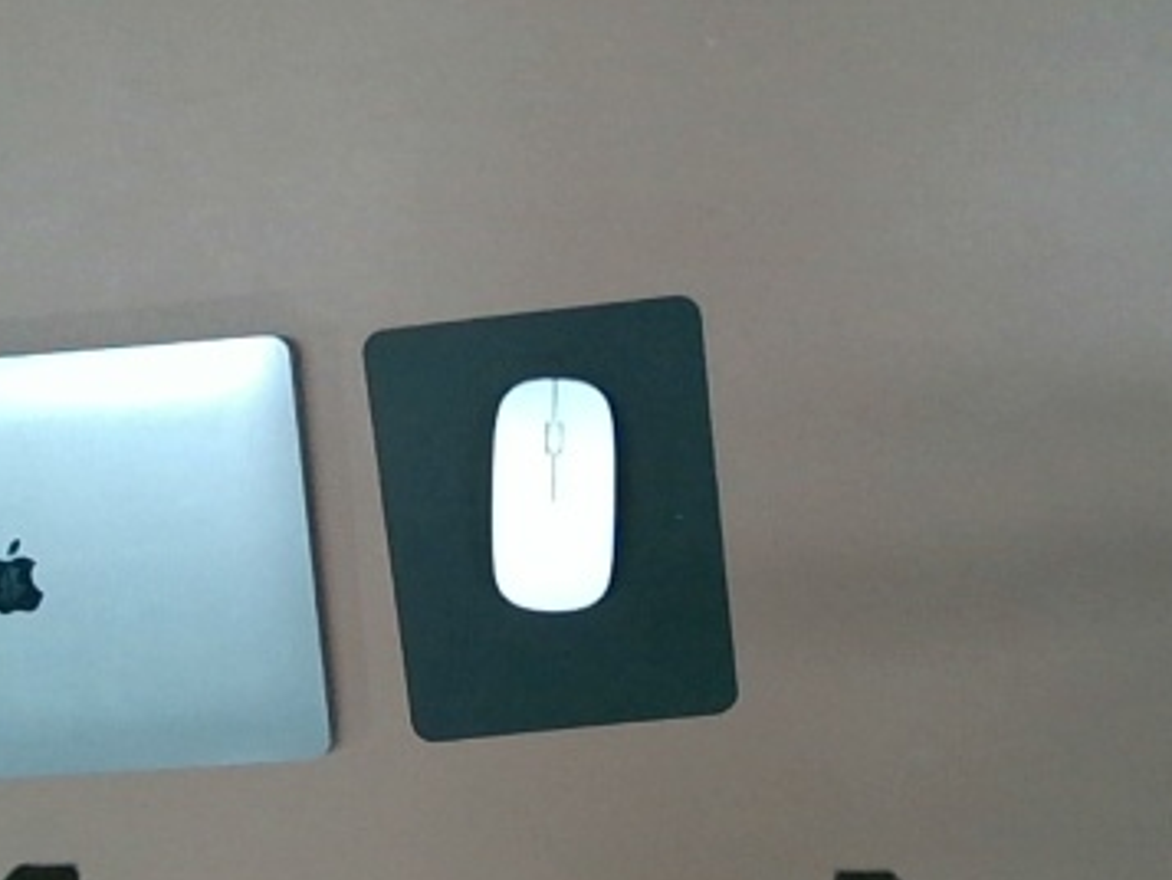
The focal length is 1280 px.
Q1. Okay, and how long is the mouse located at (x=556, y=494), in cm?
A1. roughly 11.3 cm

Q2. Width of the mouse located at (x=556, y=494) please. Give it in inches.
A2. roughly 2.3 in

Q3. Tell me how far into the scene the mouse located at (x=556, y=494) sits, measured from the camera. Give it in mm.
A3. roughly 611 mm

